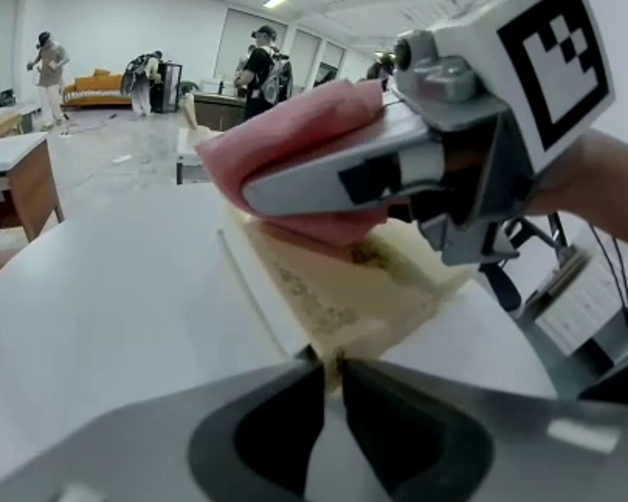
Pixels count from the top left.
camera-to-spot at pixel (315, 42) distance: 4278 millimeters
the spot at pixel (165, 151) camera distance: 2715 millimeters
the spot at pixel (388, 236) camera range: 184 millimeters
